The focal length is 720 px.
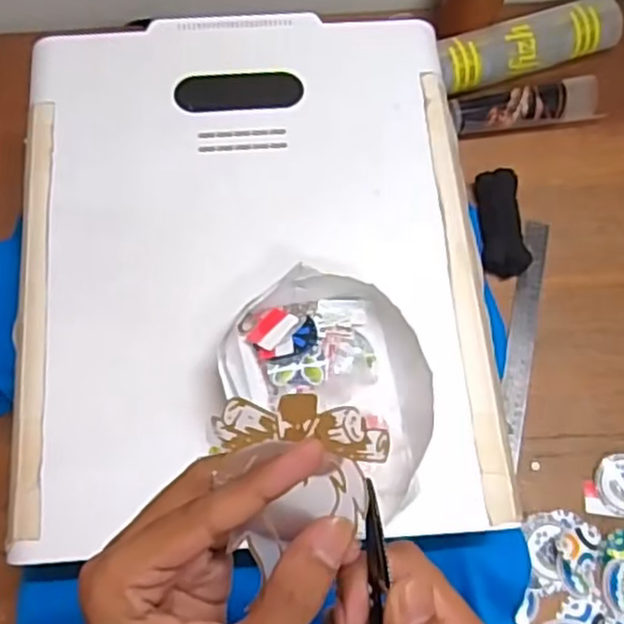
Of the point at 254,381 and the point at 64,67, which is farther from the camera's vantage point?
the point at 64,67

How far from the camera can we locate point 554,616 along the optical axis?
0.690 meters

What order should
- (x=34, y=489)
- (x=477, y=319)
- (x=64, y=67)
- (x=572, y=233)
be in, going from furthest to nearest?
(x=572, y=233) → (x=64, y=67) → (x=477, y=319) → (x=34, y=489)

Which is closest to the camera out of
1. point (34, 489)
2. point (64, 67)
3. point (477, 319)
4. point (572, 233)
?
point (34, 489)

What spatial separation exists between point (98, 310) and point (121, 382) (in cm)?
6.8

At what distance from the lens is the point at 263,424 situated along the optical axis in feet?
0.848

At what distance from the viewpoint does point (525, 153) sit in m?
0.897

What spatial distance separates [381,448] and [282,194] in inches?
17.06

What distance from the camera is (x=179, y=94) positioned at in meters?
0.693

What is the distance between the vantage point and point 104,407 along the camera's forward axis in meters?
0.583

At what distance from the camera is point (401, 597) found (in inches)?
10.20

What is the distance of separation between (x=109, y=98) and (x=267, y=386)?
1.065 feet

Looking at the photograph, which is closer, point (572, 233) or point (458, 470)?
point (458, 470)

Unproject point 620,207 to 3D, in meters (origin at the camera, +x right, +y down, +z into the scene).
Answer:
(0.368, -0.124, 0.882)

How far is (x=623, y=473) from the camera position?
736mm

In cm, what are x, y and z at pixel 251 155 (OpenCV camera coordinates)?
(-5.7, -14.6, 67.5)

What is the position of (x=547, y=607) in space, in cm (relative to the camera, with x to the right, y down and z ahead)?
(22.7, 28.6, 69.3)

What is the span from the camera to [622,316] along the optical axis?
0.828m

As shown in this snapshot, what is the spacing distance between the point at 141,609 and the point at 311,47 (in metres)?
0.599

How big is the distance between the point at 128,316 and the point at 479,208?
1.442ft

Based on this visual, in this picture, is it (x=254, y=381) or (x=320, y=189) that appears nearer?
(x=254, y=381)

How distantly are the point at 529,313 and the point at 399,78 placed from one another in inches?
11.67

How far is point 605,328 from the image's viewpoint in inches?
32.30
